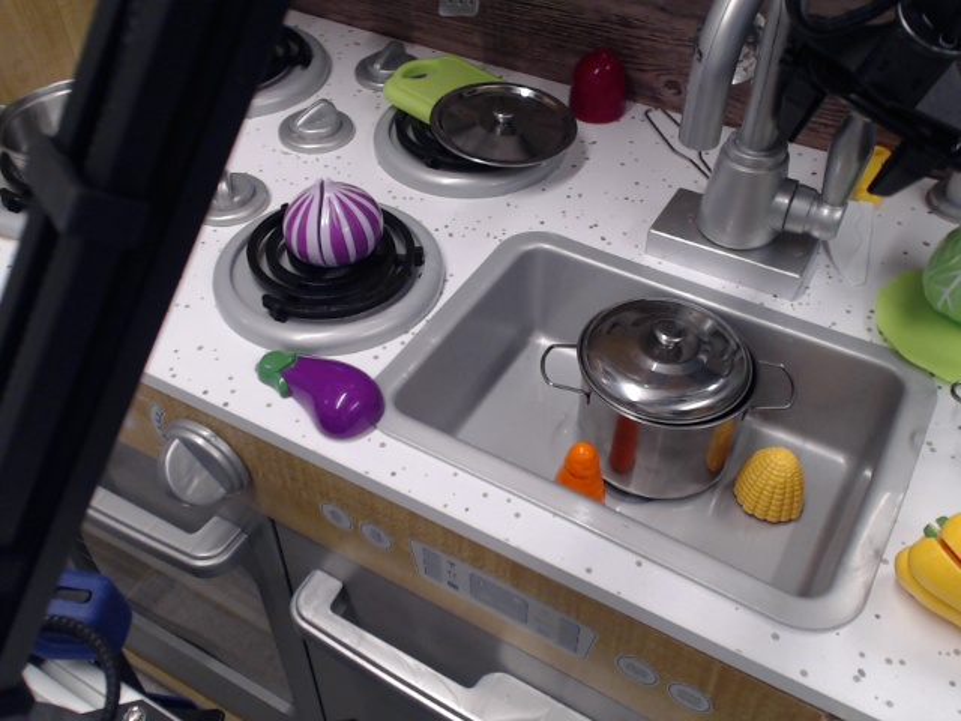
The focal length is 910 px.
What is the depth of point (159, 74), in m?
0.138
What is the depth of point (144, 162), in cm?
14.4
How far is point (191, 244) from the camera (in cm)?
15.8
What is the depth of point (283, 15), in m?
0.146
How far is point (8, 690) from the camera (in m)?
0.189
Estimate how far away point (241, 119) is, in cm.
15.1
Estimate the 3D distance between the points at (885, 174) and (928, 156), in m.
0.038
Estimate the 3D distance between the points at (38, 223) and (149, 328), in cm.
2.5
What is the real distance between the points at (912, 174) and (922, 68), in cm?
6.5
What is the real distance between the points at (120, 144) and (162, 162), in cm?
0.8
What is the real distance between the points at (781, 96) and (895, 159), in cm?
7.0
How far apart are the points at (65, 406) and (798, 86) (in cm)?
39.2
